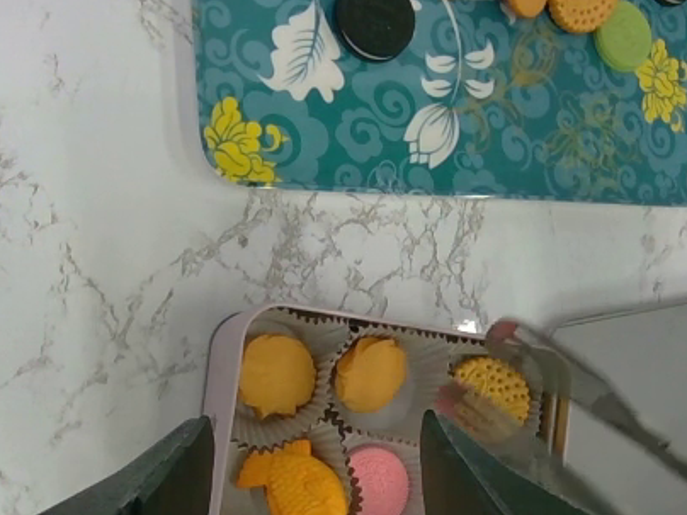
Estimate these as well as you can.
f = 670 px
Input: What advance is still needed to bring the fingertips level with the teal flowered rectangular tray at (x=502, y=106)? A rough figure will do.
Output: 29 centimeters.
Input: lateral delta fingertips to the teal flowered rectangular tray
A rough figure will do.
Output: Right by 11 centimeters.
